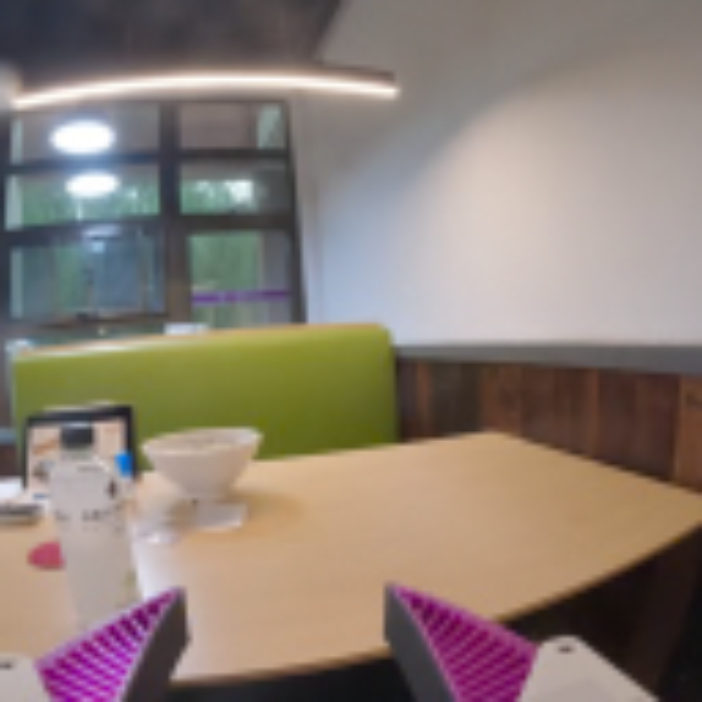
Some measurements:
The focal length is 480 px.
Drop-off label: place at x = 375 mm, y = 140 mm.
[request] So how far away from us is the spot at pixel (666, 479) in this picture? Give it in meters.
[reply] 0.673
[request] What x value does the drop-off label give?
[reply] The label gives an x value of 375 mm.
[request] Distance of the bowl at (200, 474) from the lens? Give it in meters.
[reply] 0.694
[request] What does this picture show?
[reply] A gripper faces a light wooden table with a bottle and a bowl on it, in front of a green bench seat and a window.
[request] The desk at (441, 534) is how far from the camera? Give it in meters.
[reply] 0.565
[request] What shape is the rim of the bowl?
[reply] Round
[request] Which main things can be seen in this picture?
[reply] Table, bottle, bowl, bench seat, windows, light, gripper fingers
